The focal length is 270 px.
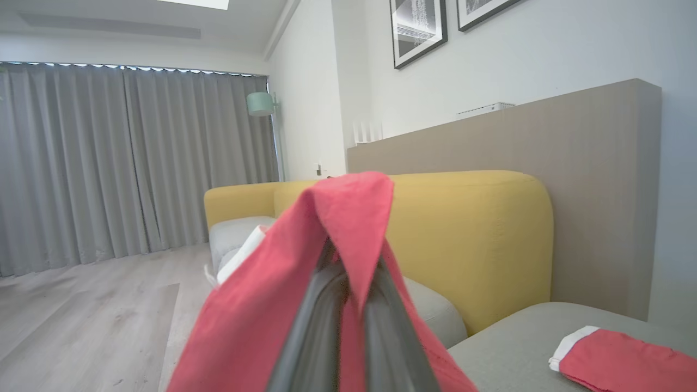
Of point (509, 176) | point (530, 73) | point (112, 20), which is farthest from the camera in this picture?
point (112, 20)

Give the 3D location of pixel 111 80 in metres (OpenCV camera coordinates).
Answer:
(-2.458, -1.316, 2.641)

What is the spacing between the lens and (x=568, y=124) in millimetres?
749

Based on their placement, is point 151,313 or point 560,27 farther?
point 151,313

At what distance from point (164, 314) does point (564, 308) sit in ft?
5.841

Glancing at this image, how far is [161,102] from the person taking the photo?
9.433 feet

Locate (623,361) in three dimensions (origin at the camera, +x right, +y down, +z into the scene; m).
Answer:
(0.383, 0.215, 0.348)

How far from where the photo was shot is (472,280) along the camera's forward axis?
0.738 metres

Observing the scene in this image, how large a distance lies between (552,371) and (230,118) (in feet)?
11.811

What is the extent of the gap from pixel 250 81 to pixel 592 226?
11.874 ft

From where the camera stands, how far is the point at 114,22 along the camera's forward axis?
248.5 centimetres

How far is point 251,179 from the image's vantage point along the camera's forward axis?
3393 mm

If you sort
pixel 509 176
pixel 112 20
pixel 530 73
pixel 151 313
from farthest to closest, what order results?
pixel 112 20 → pixel 151 313 → pixel 530 73 → pixel 509 176

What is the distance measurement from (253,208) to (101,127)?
1.799 meters

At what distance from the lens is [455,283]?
78.4cm

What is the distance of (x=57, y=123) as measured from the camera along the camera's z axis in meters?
2.463

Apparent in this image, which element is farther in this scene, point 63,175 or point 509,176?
point 63,175

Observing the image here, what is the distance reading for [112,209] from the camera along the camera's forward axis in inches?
107.06

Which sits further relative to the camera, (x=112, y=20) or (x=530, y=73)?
(x=112, y=20)

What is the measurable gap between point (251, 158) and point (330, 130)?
173.8cm

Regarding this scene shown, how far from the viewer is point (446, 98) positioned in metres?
1.401

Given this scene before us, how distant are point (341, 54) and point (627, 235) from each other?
1.810m

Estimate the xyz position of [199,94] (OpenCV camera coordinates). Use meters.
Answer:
(-1.741, -1.319, 3.050)
